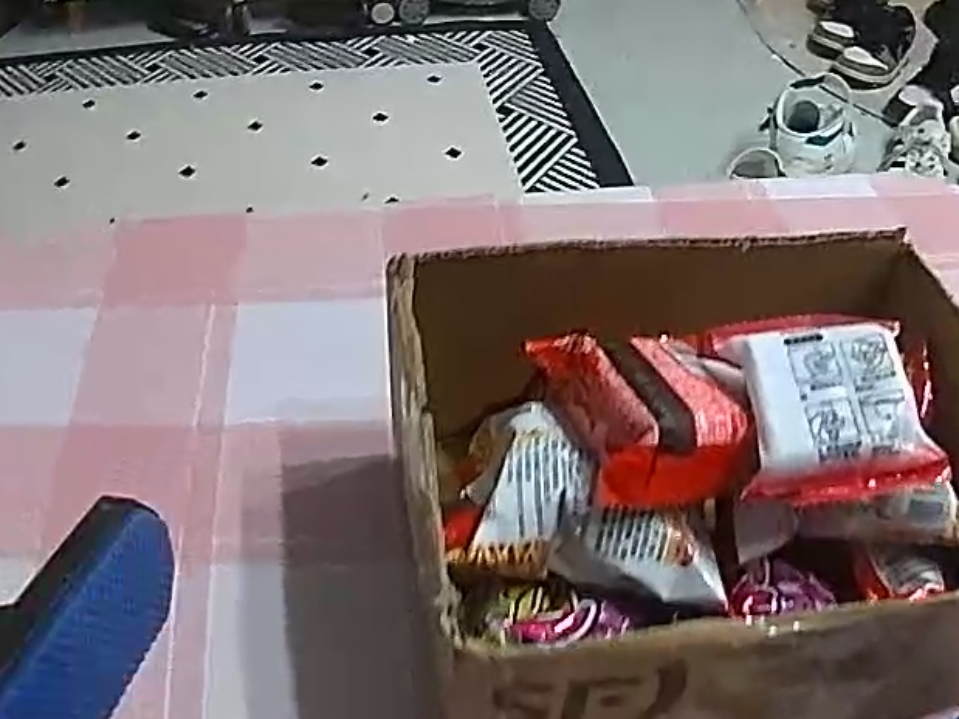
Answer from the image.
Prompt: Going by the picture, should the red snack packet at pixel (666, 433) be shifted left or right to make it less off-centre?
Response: left

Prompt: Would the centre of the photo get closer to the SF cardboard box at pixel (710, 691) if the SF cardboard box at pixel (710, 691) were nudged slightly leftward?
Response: yes

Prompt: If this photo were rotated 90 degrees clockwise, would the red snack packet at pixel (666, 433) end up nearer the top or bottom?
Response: bottom

